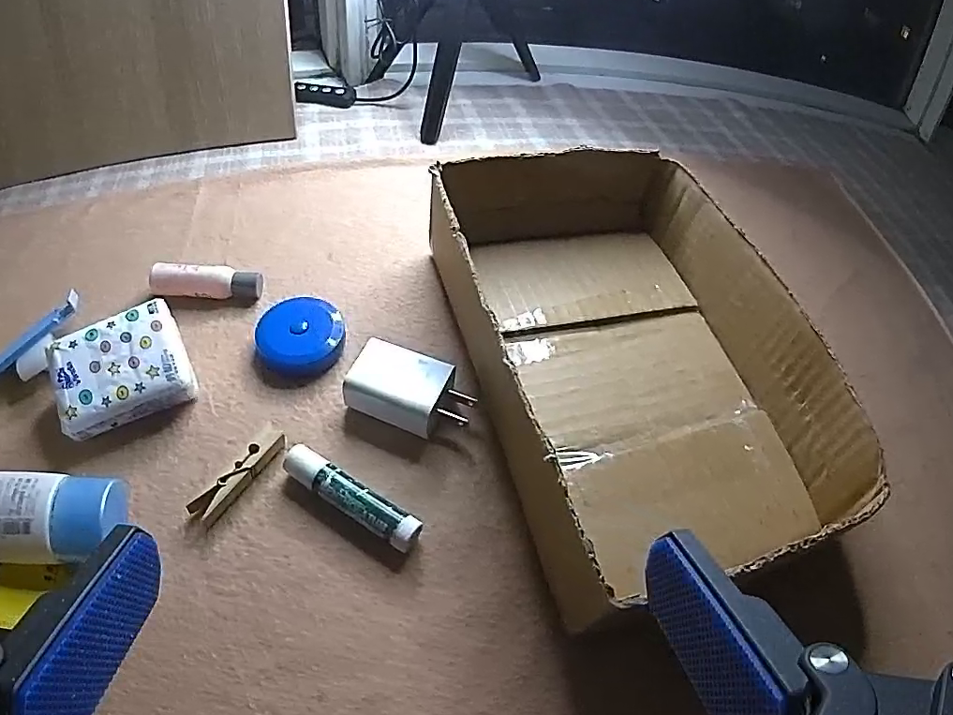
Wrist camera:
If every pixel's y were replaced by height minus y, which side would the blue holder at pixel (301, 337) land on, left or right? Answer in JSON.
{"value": "left"}
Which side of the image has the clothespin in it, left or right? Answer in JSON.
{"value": "left"}
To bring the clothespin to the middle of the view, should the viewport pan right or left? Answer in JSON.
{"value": "left"}
